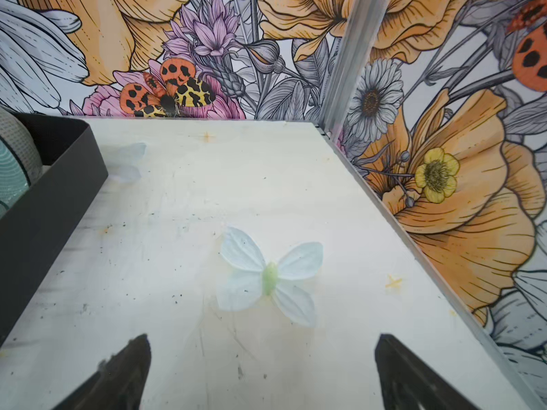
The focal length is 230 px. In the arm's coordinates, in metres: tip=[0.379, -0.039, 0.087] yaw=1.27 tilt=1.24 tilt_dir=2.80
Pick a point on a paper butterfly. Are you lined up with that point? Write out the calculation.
Paper butterfly: at (258, 279)
Going straight down, the gripper lands at: (246, 389)
Error right in the picture ~ 0.008 m
Error up in the picture ~ 0.077 m
Picture right, in the arm's axes = (cos(yaw), sin(yaw)) = (cos(1.27), sin(1.27)) = (0.296, 0.955)
Picture up, in the arm's axes = (-sin(yaw), cos(yaw)) = (-0.955, 0.296)
Move = error right * picture right + error up * picture up = 0.008 * (0.296, 0.955) + 0.077 * (-0.955, 0.296) = (-0.071, 0.030) m
New position = tip + move = (0.379, -0.039) + (-0.071, 0.030) = (0.308, -0.009) m
Length of the move = sqrt((-0.071)**2 + 0.030**2) = 0.077 m
Lined up (within 0.02 m)? 0.077 >= 0.02, so no
